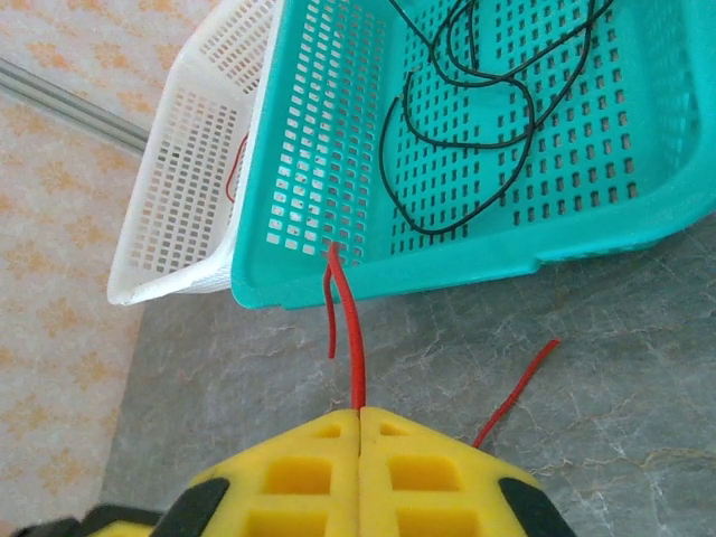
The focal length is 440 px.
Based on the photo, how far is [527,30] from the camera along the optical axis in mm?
305

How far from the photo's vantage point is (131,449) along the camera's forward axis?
21.85 inches

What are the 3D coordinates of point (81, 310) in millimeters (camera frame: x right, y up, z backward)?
(-439, -71, -676)

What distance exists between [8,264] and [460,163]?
0.660 metres

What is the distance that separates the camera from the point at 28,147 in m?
0.668

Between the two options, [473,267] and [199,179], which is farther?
[199,179]

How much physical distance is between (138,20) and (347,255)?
1.608 ft

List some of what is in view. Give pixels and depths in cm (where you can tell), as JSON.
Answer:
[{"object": "red cable", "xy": [356, 369]}, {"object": "teal basket", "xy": [582, 241], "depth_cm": 13.4}, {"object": "table", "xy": [627, 380], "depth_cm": 20.6}]

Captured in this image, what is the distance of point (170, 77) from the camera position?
0.560 meters

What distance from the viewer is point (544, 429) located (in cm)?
22.4

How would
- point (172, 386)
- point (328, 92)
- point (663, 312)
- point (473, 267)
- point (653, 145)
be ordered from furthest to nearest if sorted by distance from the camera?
point (172, 386) > point (328, 92) > point (653, 145) > point (663, 312) > point (473, 267)

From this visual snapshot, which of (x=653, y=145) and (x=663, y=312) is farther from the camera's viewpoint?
(x=653, y=145)

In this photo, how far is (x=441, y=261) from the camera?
0.169 metres

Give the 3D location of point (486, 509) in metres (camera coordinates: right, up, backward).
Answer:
(0.016, -0.032, -0.057)

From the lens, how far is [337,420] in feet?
0.273

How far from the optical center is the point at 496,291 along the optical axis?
0.267 metres

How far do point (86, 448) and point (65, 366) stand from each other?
0.412 feet

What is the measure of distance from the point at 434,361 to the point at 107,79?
68.6 cm
